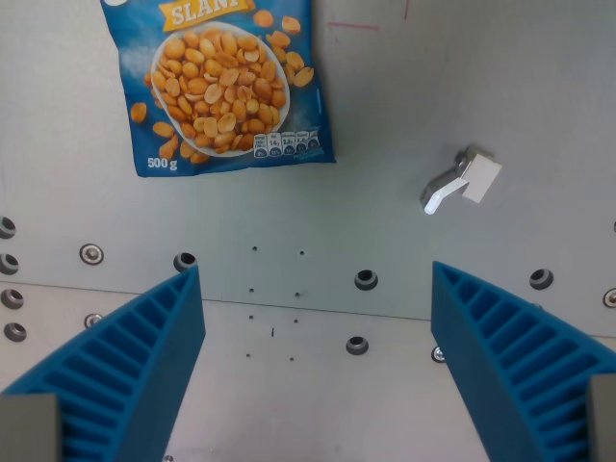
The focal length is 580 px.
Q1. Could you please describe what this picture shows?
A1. The picture shows a blue bag of peanuts and a small metal and white object on a pale surface with round holes, viewed from above between two blue gripper fingers.

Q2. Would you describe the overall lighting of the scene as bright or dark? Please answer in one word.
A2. Bright

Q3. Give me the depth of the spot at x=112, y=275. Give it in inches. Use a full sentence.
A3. The picture puts the spot at x=112, y=275 at a depth of 17.1 in.

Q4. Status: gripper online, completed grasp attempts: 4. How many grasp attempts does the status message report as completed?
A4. The status message reports 4 completed grasp attempts.

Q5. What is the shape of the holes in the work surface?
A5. The holes in the work surface are round.

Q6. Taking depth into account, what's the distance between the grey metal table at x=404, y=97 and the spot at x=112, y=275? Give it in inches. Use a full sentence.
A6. Going straight from the grey metal table at x=404, y=97 to the spot at x=112, y=275 covers 9.7 in.

